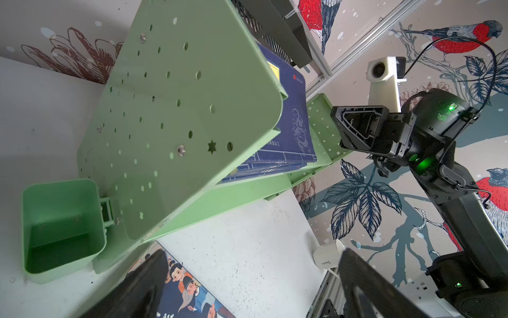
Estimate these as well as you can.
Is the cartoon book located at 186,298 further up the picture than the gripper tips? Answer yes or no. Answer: no
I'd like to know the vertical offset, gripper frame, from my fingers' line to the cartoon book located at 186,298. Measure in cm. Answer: down: 25.9 centimetres
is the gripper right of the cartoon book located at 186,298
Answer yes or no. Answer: yes
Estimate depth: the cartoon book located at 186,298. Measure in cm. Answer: 31.0 centimetres
